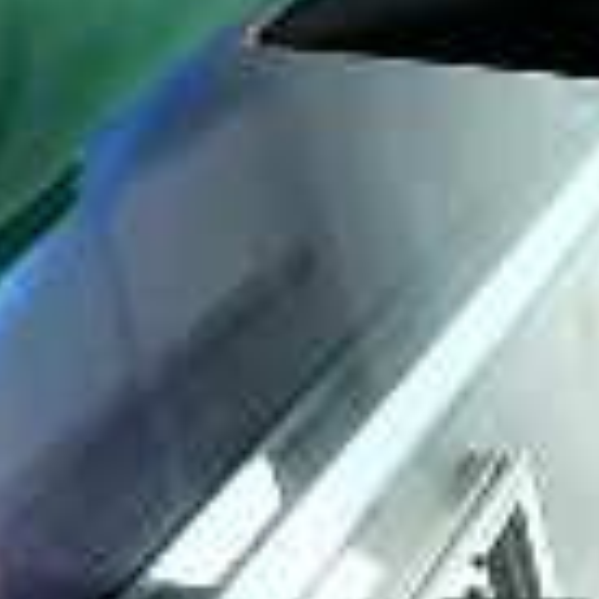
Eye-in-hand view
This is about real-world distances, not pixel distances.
Straight-line distance, pixel 61,276 to pixel 302,153?
8.2 in

Between pixel 563,589 and pixel 179,185, which is nearer the lens?
pixel 179,185

Pixel 133,328: less than 10 in from camera?
no

Work out how far pixel 478,582 is from the camera's viewpoint.
33.5 in

Along the viewing direction, how far away is pixel 29,524?
21.9 in

Pixel 61,276 and pixel 302,153: which of them is farther from the lens?
pixel 302,153

